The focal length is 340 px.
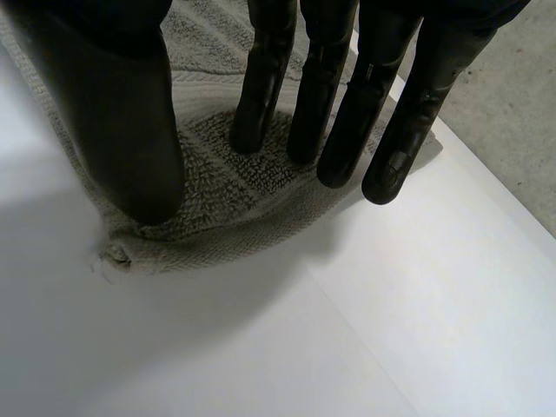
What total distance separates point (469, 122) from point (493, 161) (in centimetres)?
7.5

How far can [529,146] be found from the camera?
1.726ft

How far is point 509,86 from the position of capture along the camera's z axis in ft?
1.71

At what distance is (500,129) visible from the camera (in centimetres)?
54.2

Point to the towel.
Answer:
(235, 182)

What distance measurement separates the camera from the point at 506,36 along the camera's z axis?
50.9 centimetres

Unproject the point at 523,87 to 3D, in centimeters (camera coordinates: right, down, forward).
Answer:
(37.6, -17.9, 51.3)

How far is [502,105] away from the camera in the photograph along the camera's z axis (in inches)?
20.97

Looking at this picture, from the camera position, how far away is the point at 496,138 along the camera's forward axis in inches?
21.60

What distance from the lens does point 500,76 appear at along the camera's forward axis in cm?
52.5

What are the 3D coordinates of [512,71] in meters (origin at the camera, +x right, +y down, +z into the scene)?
(0.361, -0.204, 0.516)

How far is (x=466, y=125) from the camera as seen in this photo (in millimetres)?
568
